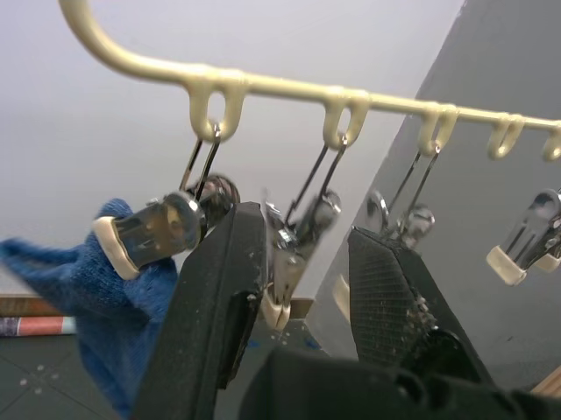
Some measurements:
* **the point at [257, 268] to the point at [202, 280] dist (centimeters):** 1.2
* **the point at [202, 280] vs the point at [439, 66] closest:** point at [202, 280]
* **depth order the point at [261, 289] vs the point at [182, 80] - farther:** point at [182, 80]
* **the point at [188, 74] z distance from camera (centimeters):** 10.2
* **estimated depth of the point at [257, 268] (centimeters):** 7.2
* **depth at the point at [252, 237] (centimeters):** 8.0
* **point-to-point distance the point at [252, 237]–the point at [182, 80] (centimeters):** 5.5
